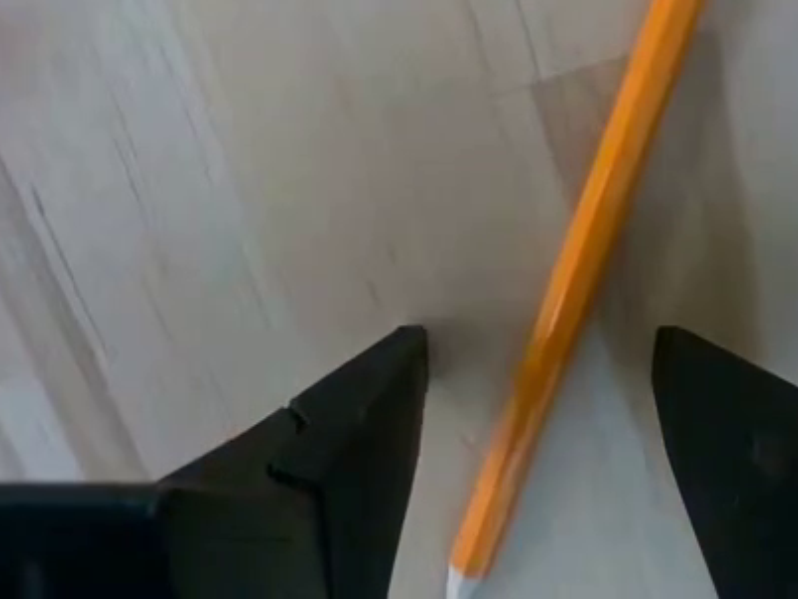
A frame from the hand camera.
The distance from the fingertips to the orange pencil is 4.8 cm.
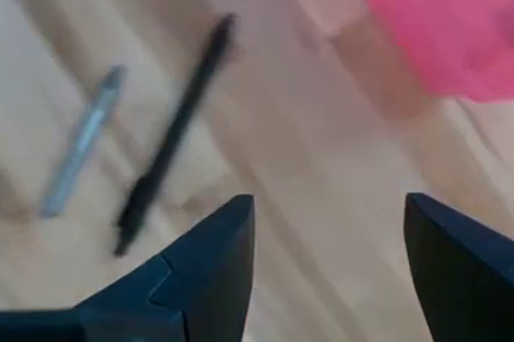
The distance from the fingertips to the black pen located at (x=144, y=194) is 17.1 cm.
